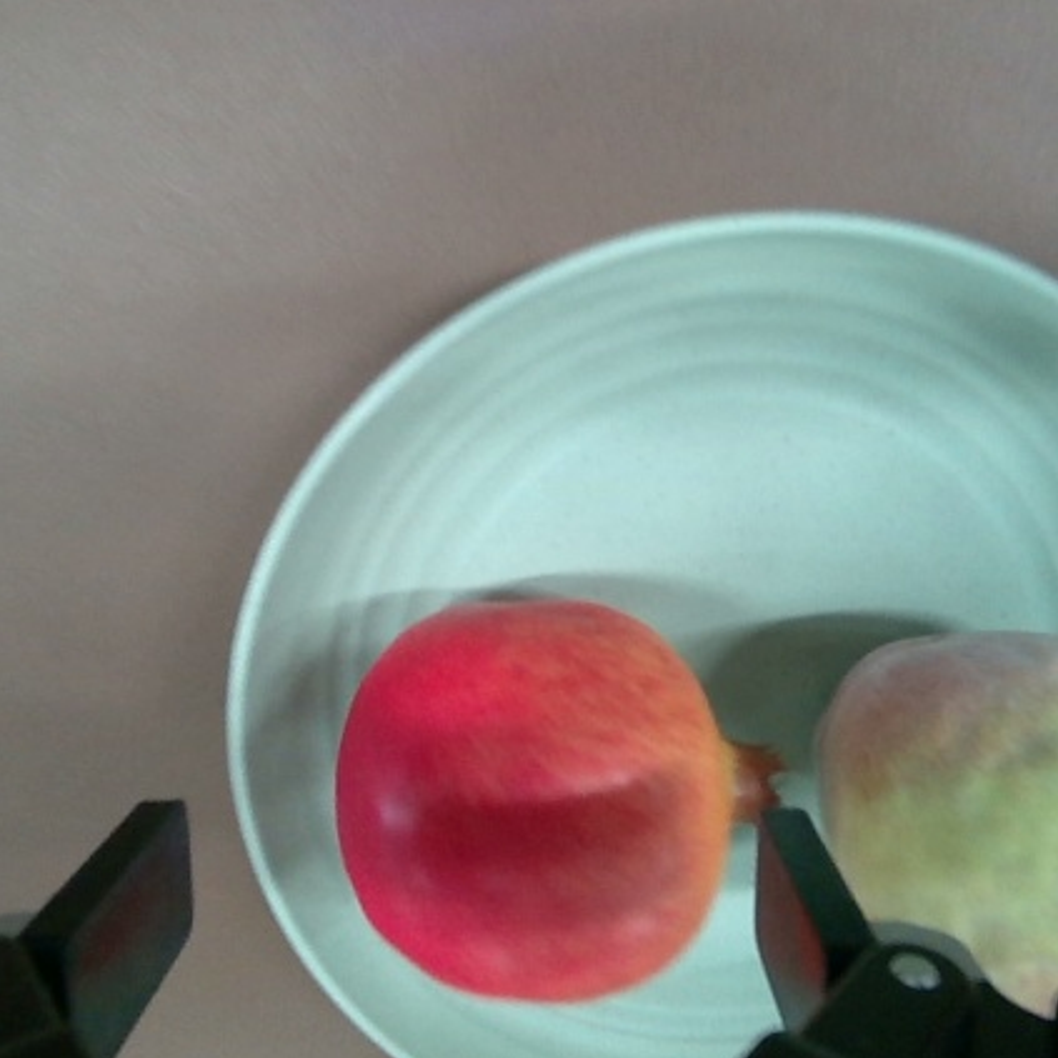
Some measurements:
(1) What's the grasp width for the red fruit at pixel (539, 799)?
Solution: Close to 7.6 centimetres.
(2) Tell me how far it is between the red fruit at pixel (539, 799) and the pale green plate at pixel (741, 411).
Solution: I'd say 9.8 centimetres.
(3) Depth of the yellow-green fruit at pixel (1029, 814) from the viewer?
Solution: The depth is 15.1 centimetres.
